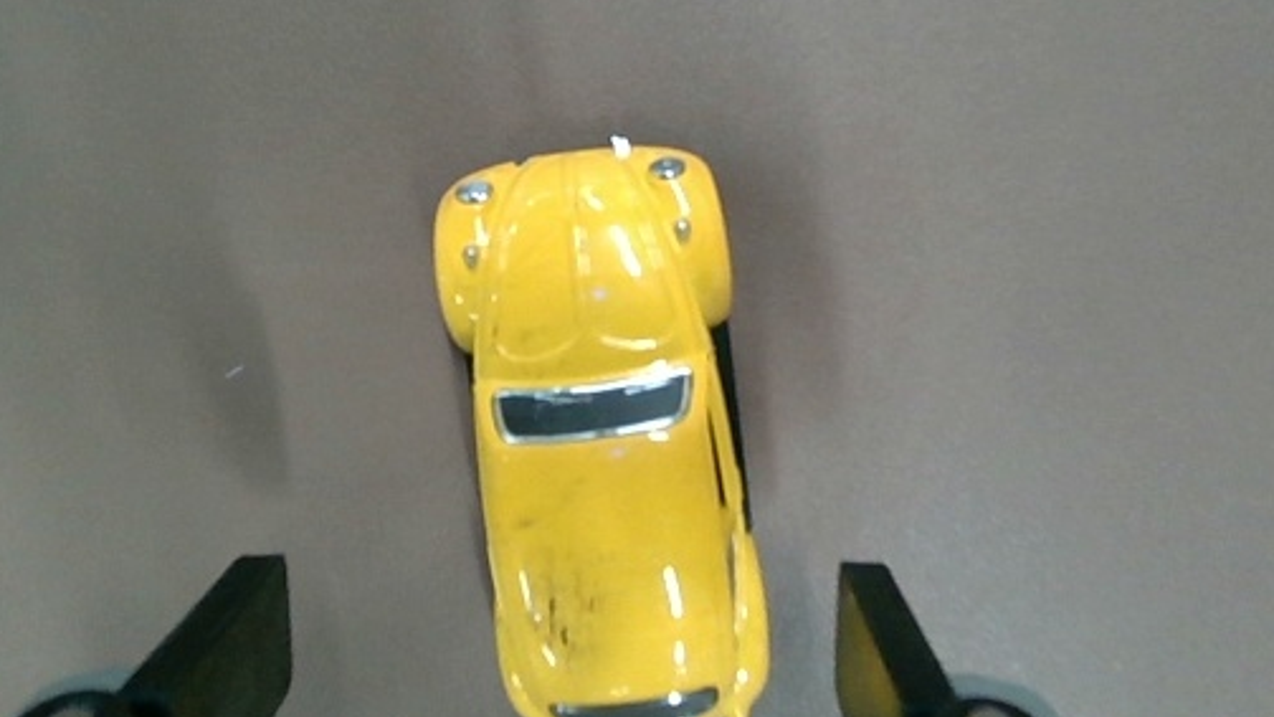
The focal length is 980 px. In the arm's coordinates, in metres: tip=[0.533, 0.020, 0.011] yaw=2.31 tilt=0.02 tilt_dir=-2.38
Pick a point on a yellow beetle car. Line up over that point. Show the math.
Yellow beetle car: pixel (583, 264)
Spot straight below the gripper: (572, 586)
Error right in the image ≈ 0.004 m
Error up in the image ≈ 0.056 m
Image right, in the arm's axes = (cos(yaw), sin(yaw)) = (cos(2.31), sin(2.31)) = (-0.674, 0.739)
Image up, in the arm's axes = (-sin(yaw), cos(yaw)) = (-0.739, -0.674)
Move = error right × image right + error up × image up = 0.004 × (-0.674, 0.739) + 0.056 × (-0.739, -0.674) = (-0.044, -0.035) m
New position = tip + move = (0.533, 0.020) + (-0.044, -0.035) = (0.489, -0.015) m
Length of the move = √((-0.044)² + (-0.035)²) = 0.056 m
Lined up to begin with (within 0.02 m)? 0.056 ≥ 0.02, so no
